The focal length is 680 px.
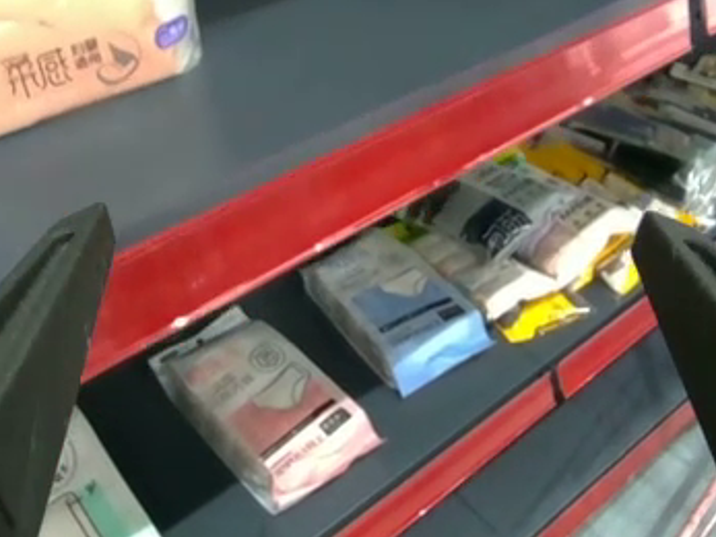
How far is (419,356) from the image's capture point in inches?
27.14

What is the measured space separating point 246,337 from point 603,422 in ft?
2.222

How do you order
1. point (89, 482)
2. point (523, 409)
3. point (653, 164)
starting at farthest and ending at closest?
point (653, 164) → point (523, 409) → point (89, 482)

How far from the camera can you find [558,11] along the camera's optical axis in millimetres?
402

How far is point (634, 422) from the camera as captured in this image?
1121mm

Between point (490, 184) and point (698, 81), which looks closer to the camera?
point (490, 184)

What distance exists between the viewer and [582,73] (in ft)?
1.308

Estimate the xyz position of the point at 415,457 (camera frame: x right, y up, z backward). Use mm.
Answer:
(55, -179, -654)

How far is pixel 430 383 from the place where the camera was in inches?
27.89

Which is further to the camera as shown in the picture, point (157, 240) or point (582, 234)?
point (582, 234)

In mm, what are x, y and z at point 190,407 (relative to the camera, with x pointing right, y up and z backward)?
(-162, -135, -660)

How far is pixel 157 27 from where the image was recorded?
0.326m

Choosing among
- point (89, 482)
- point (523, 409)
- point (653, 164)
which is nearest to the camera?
point (89, 482)

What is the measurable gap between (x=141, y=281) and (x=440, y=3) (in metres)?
0.256

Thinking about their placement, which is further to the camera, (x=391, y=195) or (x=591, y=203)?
(x=591, y=203)

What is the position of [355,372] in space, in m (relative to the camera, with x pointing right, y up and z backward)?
(-0.002, -0.109, -0.718)

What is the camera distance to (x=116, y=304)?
26.8 cm

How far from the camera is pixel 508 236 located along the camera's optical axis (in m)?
0.763

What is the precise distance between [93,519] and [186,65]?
0.369 metres

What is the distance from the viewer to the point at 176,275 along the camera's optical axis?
280 mm

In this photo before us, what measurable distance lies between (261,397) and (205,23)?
36.8 centimetres

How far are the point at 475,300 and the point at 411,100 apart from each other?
43.8 cm

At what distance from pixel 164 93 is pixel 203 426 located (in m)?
0.398
